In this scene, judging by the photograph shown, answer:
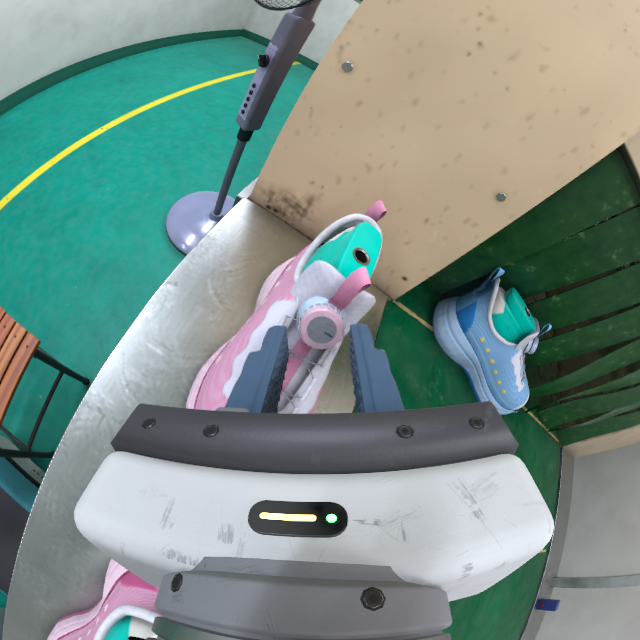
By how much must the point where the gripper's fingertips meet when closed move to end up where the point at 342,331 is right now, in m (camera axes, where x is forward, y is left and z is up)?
(0.009, -0.014, 0.005)

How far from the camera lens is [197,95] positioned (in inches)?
60.53

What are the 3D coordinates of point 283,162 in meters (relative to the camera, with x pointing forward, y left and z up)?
(0.273, 0.039, 0.168)

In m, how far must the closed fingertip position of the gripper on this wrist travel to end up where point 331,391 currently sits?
0.138

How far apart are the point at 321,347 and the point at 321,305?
0.086 ft

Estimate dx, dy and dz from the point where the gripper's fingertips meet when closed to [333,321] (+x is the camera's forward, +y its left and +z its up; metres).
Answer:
(0.006, -0.009, 0.011)

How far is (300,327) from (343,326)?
0.084 feet

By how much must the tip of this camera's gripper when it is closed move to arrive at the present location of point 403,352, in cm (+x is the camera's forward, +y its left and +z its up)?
(20.4, -11.1, -3.1)

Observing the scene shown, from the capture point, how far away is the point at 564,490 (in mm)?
494

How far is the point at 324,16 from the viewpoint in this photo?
2.069 m

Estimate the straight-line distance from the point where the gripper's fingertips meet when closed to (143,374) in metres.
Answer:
0.156

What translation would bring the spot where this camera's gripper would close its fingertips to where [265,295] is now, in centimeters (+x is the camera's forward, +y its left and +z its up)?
(9.0, 4.8, 3.3)

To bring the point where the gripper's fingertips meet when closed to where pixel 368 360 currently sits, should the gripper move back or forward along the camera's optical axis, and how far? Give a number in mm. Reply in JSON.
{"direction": "back", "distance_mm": 42}

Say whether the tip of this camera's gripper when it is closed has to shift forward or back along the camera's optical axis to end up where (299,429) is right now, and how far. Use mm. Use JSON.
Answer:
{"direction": "back", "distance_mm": 94}

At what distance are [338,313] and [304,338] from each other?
0.026m

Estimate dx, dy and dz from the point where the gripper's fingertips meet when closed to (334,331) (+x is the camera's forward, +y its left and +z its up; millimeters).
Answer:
(8, -9, 5)

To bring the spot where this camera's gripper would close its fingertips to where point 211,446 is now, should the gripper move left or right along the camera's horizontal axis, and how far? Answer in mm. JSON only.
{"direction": "left", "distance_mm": 26}

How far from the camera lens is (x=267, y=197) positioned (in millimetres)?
318

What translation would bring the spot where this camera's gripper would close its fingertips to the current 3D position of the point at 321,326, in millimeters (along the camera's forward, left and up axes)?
(7, -2, 8)

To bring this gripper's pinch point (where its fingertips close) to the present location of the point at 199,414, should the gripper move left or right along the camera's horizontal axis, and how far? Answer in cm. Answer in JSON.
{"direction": "left", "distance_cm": 3.4}
